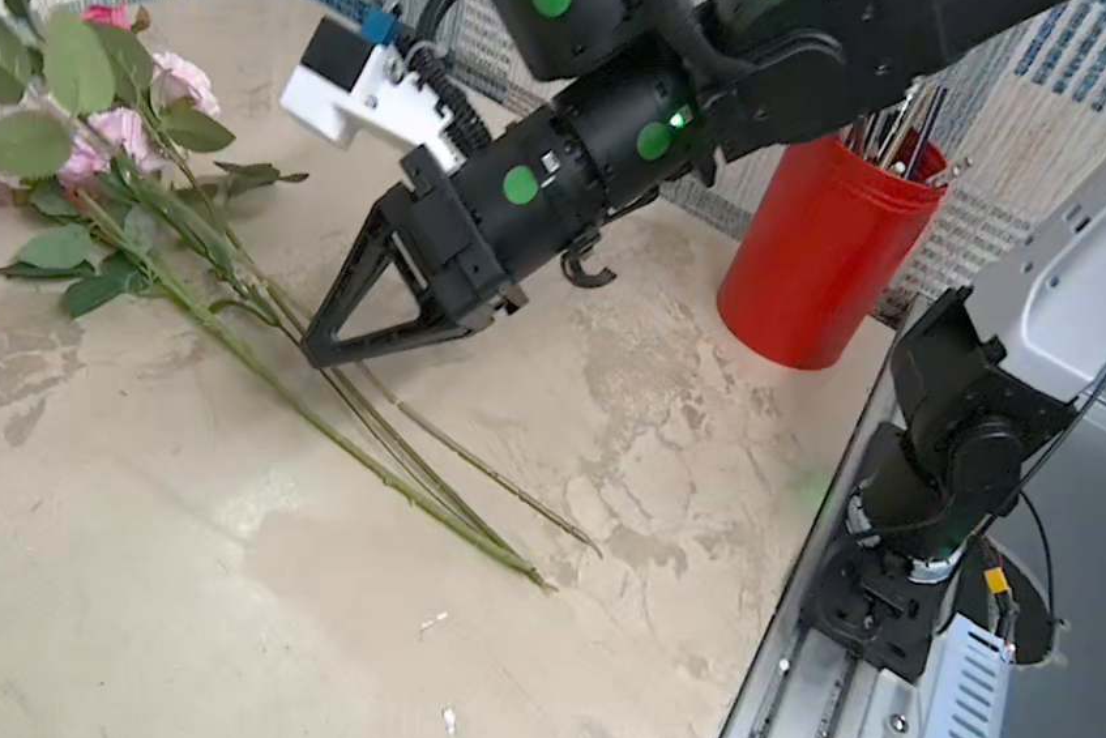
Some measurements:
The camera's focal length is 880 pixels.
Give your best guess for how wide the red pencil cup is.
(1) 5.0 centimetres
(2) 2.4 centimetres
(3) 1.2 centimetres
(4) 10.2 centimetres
(4)
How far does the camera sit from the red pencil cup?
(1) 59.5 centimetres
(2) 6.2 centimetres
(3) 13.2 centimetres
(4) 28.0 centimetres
(1)
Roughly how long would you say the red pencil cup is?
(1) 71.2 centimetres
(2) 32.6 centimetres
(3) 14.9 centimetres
(3)
